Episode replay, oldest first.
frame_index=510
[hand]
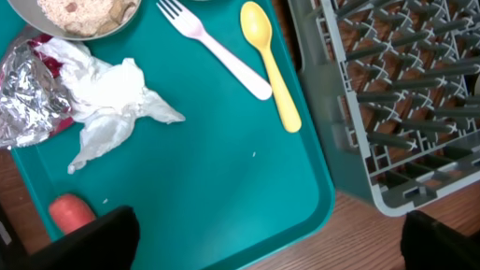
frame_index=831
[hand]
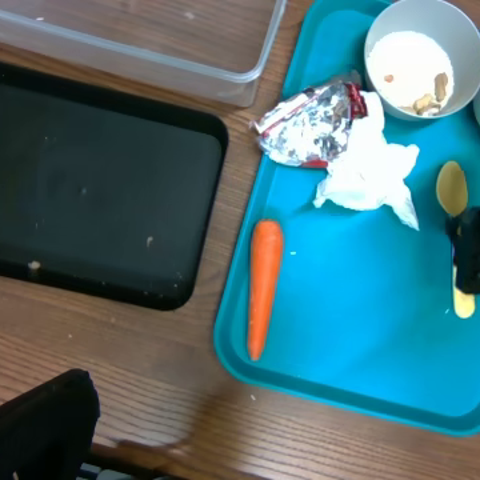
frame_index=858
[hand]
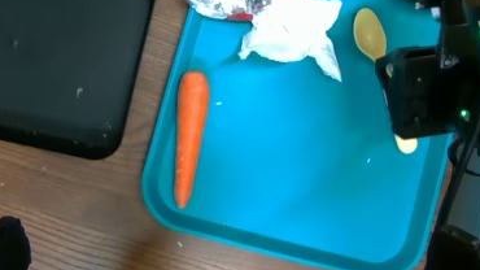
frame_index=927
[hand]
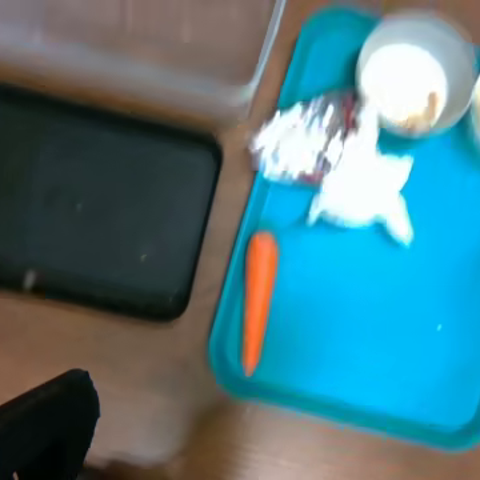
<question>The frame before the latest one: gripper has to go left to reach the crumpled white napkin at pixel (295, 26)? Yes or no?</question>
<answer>no</answer>
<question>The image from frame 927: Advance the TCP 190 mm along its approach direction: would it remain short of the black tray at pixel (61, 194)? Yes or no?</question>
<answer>yes</answer>
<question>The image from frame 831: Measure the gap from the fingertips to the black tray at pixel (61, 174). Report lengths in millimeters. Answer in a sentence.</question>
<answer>The distance from the fingertips to the black tray at pixel (61, 174) is 412 mm.</answer>
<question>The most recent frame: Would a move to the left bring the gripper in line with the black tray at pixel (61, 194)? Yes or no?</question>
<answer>yes</answer>
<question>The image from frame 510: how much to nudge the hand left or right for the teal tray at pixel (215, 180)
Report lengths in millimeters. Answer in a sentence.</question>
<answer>The lateral offset of the teal tray at pixel (215, 180) from the gripper fingertips is 64 mm left.</answer>
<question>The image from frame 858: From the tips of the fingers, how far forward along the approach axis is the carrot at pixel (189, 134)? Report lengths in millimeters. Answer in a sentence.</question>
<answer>Measured along the approach axis, the fingertips are short of the carrot at pixel (189, 134) by 281 mm.</answer>
